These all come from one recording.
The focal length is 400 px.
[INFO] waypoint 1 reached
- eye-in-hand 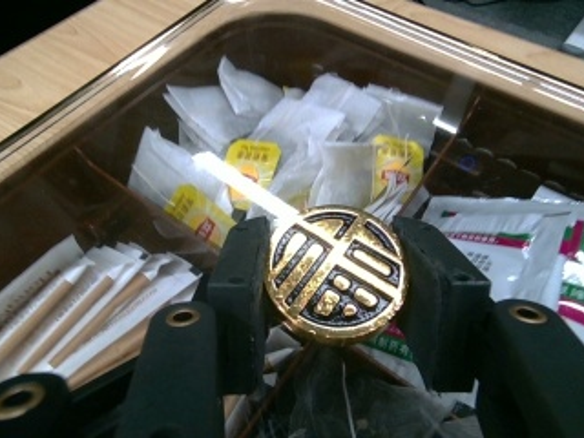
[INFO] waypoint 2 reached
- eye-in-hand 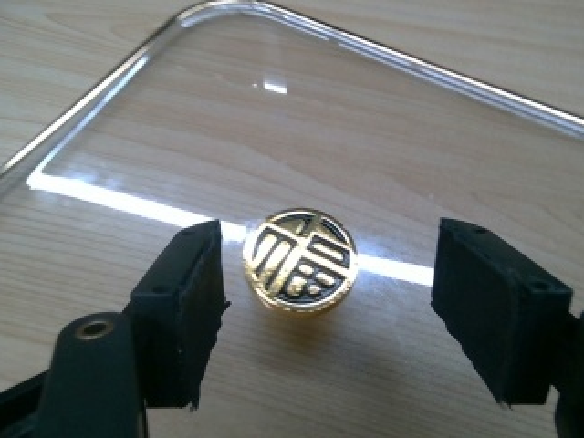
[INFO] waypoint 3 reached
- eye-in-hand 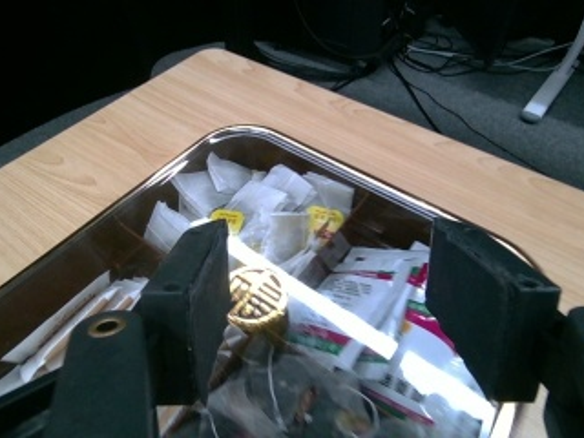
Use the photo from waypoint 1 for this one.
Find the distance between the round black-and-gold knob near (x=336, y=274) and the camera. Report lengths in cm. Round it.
Close to 9 centimetres.
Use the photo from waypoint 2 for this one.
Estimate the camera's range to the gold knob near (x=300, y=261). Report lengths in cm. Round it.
That's 11 centimetres.
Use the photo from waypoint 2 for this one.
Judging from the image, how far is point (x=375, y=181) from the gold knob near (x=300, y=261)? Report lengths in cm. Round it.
My estimate is 7 centimetres.
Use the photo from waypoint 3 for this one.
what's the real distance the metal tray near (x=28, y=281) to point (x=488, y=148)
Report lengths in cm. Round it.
Straight line: 145 centimetres.
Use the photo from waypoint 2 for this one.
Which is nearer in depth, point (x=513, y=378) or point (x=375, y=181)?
Point (x=513, y=378).
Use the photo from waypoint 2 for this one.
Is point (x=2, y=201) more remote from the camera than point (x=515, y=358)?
Yes
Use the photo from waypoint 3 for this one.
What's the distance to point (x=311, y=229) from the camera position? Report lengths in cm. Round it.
Around 27 centimetres.
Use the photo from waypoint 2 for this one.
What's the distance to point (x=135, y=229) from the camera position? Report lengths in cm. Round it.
Close to 15 centimetres.
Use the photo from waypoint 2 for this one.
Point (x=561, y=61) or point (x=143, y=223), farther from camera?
Point (x=561, y=61) is more distant.
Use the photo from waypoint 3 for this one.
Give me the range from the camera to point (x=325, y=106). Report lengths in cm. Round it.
Approximately 43 centimetres.
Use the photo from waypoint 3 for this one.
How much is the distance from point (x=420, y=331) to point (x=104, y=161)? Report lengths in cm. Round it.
About 31 centimetres.
